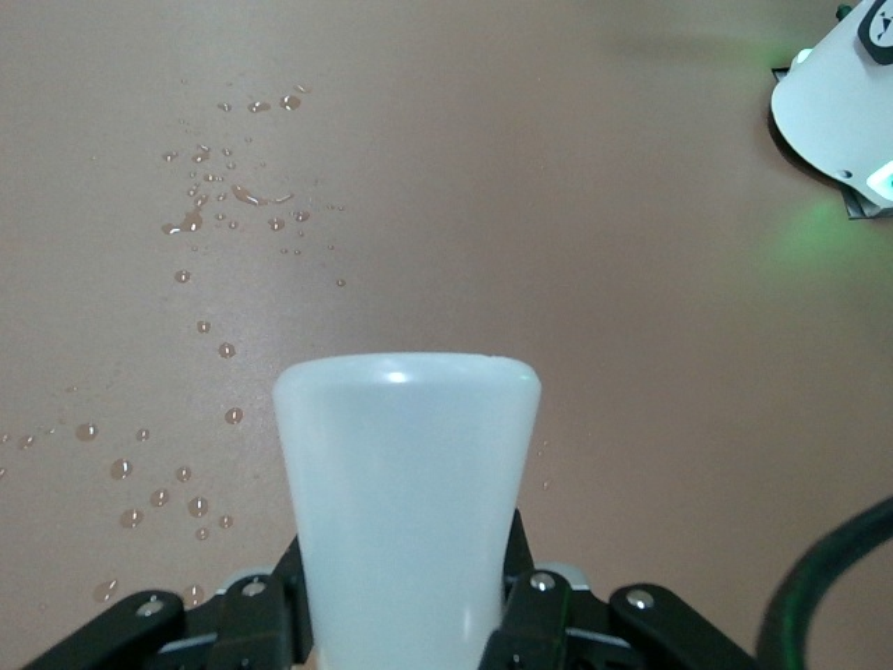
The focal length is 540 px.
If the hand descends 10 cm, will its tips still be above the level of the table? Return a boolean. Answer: true
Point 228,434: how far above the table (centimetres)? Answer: 0.0 cm
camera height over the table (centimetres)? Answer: 33.7 cm
